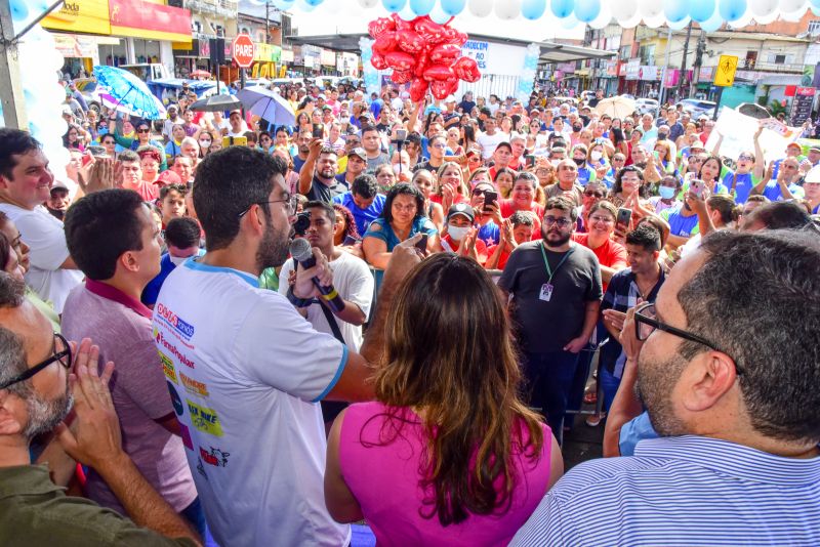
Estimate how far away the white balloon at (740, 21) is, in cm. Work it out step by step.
Edges: (730, 27), (752, 13)
Real size ≈ 35.6 cm
Apparent size = √((752 − 730)² + (27 − 13)²) = 26 px
Focal length ≈ 540 px
Depth = focal length × real size / apparent size = 540 × 35.6 / 26 = 739.4 cm
